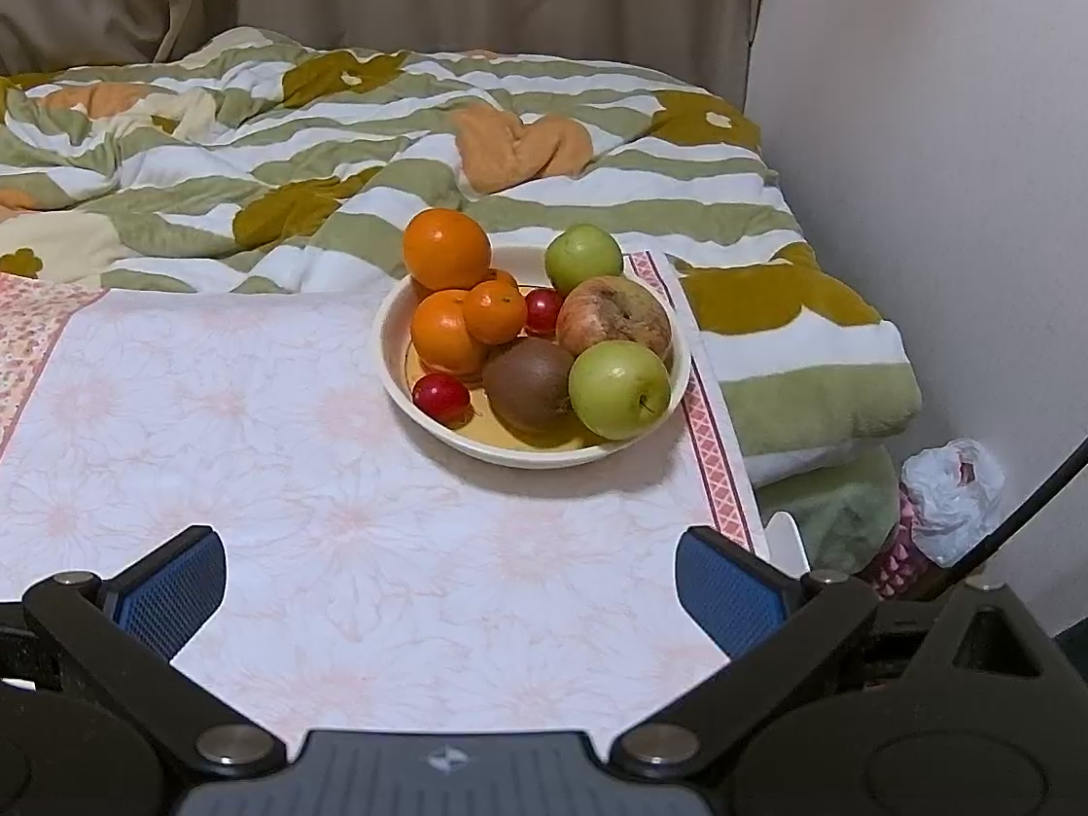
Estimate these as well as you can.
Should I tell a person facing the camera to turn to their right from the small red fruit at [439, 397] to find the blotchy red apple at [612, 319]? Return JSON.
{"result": "no"}
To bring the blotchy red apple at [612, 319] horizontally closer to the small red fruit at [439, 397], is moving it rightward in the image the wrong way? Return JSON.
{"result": "yes"}
